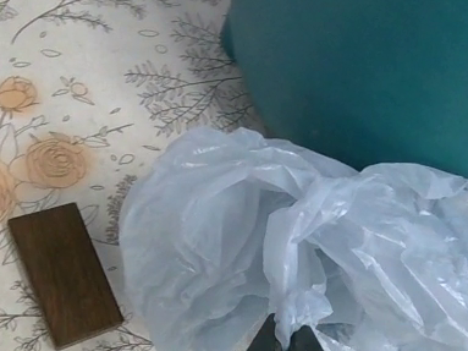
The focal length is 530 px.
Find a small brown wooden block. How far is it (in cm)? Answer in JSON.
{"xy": [65, 274], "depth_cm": 22.7}
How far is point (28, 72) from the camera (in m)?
0.26
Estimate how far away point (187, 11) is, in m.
0.31
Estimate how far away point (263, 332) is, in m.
0.13
